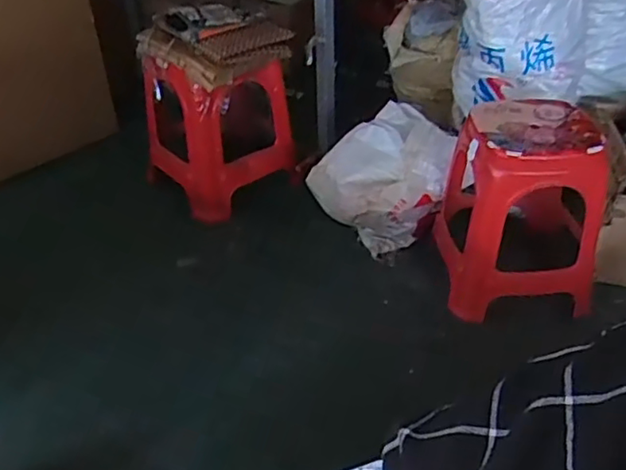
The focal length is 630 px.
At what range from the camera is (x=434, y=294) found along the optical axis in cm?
160.6

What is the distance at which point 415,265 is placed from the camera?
1695mm

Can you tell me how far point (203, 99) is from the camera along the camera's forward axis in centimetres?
165.1

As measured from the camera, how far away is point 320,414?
1.46 metres

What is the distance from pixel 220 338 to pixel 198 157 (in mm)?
555

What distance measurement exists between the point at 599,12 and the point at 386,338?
1222mm

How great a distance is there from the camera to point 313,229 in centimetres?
178.3

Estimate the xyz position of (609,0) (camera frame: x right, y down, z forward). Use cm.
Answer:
(90.6, -71.5, 191.4)

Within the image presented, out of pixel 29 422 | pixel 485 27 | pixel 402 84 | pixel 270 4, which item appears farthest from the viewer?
pixel 270 4

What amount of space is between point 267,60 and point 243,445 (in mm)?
992

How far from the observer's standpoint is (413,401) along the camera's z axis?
1469 mm

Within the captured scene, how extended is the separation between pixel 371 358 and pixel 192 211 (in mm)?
645

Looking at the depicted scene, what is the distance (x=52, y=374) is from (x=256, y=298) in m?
0.51

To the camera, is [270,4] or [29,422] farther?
[270,4]

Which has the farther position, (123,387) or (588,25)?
(588,25)

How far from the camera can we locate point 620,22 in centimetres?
199.4

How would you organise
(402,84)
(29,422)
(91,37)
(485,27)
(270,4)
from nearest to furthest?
(29,422) < (485,27) < (91,37) < (402,84) < (270,4)

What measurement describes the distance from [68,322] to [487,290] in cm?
101.6

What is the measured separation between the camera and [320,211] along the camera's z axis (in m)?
1.82

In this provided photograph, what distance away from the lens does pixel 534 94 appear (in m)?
1.80

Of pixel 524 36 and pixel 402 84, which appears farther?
pixel 402 84

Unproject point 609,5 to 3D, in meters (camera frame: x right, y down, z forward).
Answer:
(0.911, -0.705, 1.925)

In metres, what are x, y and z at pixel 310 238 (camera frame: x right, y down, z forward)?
(-0.007, 0.010, 1.754)
